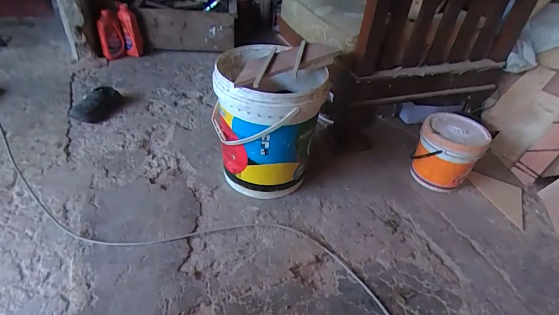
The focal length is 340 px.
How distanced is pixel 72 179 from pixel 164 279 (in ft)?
1.552

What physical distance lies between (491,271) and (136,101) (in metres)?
1.338

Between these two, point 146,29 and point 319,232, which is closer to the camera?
point 319,232

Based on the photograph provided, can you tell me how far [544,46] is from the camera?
1328mm

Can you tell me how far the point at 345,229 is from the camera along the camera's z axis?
0.971 meters

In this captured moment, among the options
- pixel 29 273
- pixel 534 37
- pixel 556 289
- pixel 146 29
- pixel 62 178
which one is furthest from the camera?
pixel 146 29

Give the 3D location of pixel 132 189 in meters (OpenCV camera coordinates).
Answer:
(-0.434, 0.094, 1.013)

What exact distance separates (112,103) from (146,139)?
250mm

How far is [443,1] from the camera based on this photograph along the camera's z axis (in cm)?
110.5

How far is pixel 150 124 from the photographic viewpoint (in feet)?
4.162

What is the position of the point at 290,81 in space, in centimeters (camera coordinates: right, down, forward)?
(2.9, -20.2, 90.8)

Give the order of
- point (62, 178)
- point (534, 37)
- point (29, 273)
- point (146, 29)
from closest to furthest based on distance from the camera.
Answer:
point (29, 273), point (62, 178), point (534, 37), point (146, 29)

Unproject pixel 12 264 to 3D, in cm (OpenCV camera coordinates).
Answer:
(-62.4, 24.9, 80.1)

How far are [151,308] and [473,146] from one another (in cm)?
97.3

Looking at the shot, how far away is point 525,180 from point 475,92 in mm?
378

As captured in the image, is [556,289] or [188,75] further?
[188,75]

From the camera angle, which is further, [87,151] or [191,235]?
[87,151]

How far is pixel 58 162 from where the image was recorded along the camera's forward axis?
1074 mm

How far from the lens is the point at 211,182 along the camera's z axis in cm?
106.4

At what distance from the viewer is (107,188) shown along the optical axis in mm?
1002

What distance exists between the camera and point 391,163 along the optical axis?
121.6cm

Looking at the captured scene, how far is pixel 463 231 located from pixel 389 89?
1.619 ft

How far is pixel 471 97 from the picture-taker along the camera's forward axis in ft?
4.505
